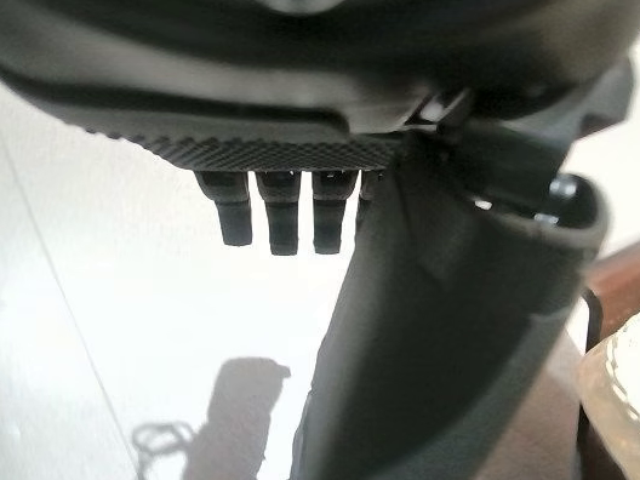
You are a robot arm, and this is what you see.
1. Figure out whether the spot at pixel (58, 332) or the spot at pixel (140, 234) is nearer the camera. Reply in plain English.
Closer: the spot at pixel (58, 332)
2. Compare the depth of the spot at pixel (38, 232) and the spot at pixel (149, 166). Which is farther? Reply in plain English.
The spot at pixel (149, 166), I'd say.
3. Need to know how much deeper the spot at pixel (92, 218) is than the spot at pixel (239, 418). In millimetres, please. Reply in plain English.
Around 112 mm deeper.
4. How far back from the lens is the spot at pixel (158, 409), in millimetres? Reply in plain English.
That's 534 mm.
